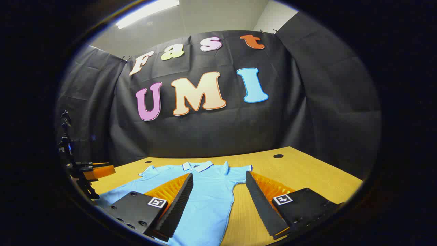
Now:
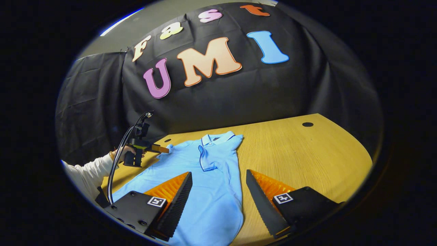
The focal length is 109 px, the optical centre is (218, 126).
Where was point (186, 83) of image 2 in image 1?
[175, 112]
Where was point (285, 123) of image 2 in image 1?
[259, 155]
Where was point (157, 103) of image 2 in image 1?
[143, 124]
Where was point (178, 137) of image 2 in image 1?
[158, 160]
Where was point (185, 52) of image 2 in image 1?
[179, 80]
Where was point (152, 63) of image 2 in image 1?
[148, 83]
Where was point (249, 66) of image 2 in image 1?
[232, 104]
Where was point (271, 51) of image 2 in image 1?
[254, 90]
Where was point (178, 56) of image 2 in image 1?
[172, 83]
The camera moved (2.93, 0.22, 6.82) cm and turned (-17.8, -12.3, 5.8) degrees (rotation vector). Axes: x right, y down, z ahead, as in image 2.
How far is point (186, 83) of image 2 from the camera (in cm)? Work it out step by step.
Same point in image 1: (175, 112)
Lens distortion: too large to triangulate
Depth ≈ 61.5 cm
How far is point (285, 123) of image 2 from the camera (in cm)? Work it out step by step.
Same point in image 1: (259, 155)
Lens distortion: too large to triangulate
Depth ≈ 47.2 cm
